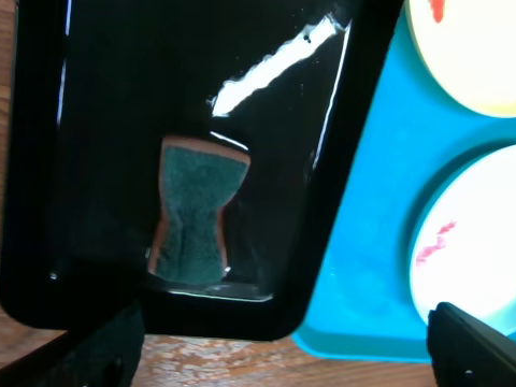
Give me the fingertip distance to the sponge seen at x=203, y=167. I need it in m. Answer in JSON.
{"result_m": 0.139}
